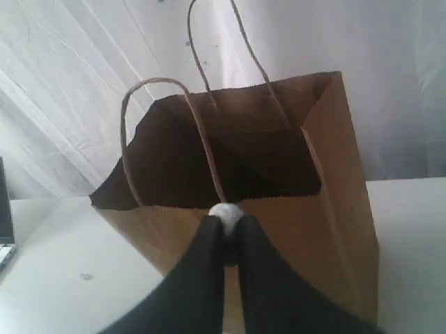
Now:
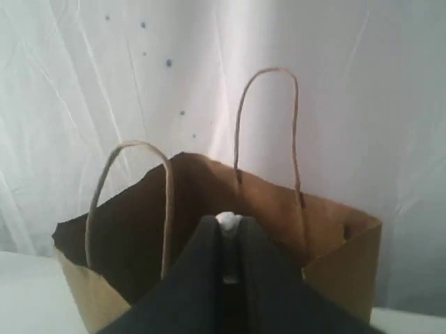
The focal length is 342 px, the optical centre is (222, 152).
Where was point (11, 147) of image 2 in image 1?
[61, 111]
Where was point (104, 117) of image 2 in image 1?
[122, 66]
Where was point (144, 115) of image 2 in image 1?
[155, 54]
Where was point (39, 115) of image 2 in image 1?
[70, 77]
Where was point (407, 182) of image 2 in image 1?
[423, 55]
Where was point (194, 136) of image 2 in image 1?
[205, 62]
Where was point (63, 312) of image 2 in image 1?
hidden
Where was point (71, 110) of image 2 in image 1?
[94, 67]
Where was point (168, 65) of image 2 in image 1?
[161, 1]
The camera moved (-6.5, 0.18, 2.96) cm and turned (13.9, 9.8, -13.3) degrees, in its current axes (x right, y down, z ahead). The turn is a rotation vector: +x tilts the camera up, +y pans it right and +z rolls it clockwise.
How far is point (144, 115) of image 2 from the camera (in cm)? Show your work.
Match in image 1: (155, 54)
Lens distortion: small
With the camera's turn undone = (155, 54) rotated by (-13.9, -9.8, 13.3) degrees = (112, 117)
Disparity in x = 112 - 144 = -32 px
Pixels from centre = 112 - 222 = -110 px
Depth = (focal length * move right - pixels from centre * move ahead) / disparity = (342 * (-6.5) - (-110) * 2.96) / (-32) = (-2223 - (-325.6)) / (-32) = -1897.4 / (-32) = 59.3 cm
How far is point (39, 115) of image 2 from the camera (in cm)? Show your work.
Match in image 1: (70, 77)
Lens distortion: small
With the camera's turn undone = (70, 77) rotated by (-13.9, -9.8, 13.3) degrees = (15, 116)
Disparity in x = 15 - 39 = -24 px
Pixels from centre = 15 - 222 = -207 px
Depth = (focal length * move right - pixels from centre * move ahead) / disparity = (342 * (-6.5) - (-207) * 2.96) / (-24) = (-2223 - (-612.72)) / (-24) = -1610.28 / (-24) = 67.1 cm
